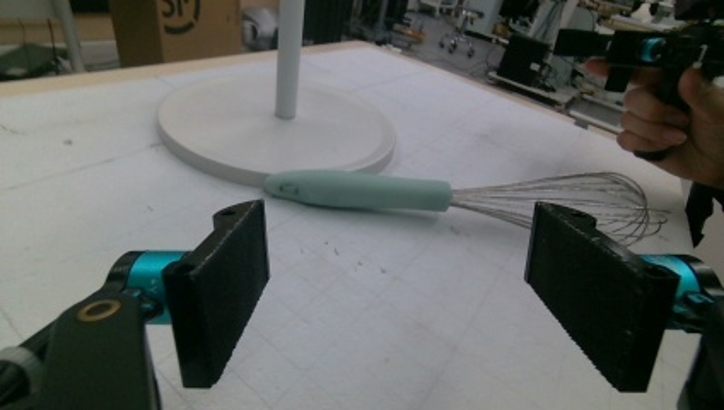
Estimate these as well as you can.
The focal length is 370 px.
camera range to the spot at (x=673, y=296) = 0.065 m
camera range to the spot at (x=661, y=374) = 0.199 m
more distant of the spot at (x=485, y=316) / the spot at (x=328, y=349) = The spot at (x=485, y=316)
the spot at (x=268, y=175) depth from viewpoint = 0.261 m
